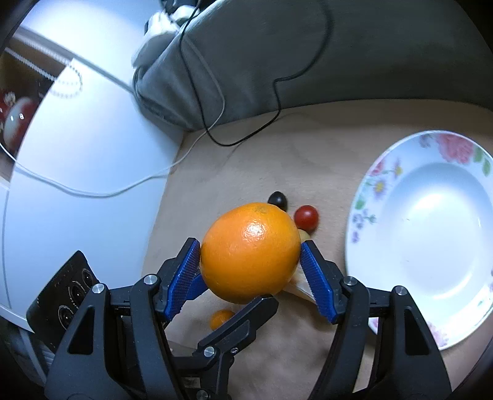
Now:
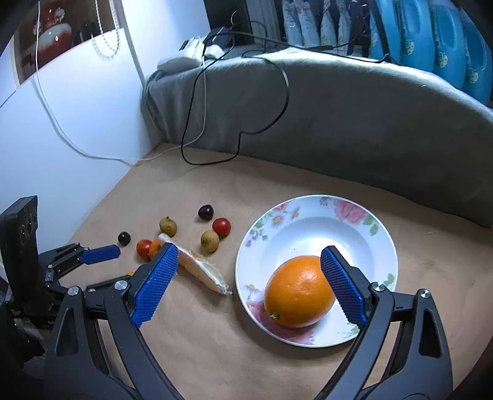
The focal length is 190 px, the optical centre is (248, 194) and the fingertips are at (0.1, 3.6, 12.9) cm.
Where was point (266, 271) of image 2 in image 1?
[385, 263]
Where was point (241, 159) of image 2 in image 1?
[288, 114]
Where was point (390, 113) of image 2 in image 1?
out of view
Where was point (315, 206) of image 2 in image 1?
[417, 152]
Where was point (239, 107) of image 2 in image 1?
[255, 51]
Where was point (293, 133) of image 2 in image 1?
[343, 56]
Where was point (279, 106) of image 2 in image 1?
[317, 27]
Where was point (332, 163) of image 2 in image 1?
[403, 82]
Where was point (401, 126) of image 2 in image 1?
out of view
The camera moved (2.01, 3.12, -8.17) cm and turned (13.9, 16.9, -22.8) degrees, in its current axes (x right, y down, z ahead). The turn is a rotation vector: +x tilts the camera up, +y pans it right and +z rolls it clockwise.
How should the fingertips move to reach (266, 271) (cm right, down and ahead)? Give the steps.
In image 1: (385, 263)
Lens distortion: too large to triangulate
Depth by eye ≈ 19.9 cm
Right of the camera ≈ 2.1 cm
Down from the camera ≈ 8.6 cm
From the fingertips = (right, down, depth) − fingertips = (2.1, 8.6, 19.9) − (0.1, 3.6, 12.9) = (2.0, 5.0, 7.0) cm
Between the fingers? no
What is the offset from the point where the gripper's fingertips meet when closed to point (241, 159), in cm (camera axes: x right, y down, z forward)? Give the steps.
In image 1: (288, 114)
Lens distortion: too large to triangulate
Depth by eye ≈ 37.2 cm
Right of the camera = (x − centre x) × depth / focal length = (241 − 248) × 37.2 / 190 = -1.4 cm
Down from the camera = (y − centre y) × depth / focal length = (159 − 194) × 37.2 / 190 = -6.9 cm
From the fingertips = (right, down, depth) − fingertips = (-1.4, -6.9, 37.2) − (0.1, 3.6, 12.9) = (-1.5, -10.5, 24.3) cm
Between the fingers? no
